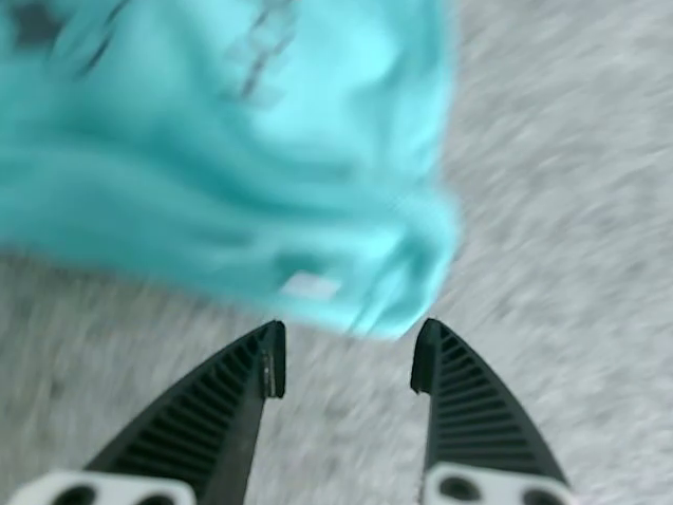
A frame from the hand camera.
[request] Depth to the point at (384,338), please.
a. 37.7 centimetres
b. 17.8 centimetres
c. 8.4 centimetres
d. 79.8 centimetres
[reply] b
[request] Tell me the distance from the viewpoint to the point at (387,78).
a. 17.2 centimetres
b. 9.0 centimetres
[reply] a
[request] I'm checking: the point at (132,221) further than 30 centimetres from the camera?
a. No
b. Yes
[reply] a
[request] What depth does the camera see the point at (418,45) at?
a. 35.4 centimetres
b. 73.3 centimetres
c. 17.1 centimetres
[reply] c
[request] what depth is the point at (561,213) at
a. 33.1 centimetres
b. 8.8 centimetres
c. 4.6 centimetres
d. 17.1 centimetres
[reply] d
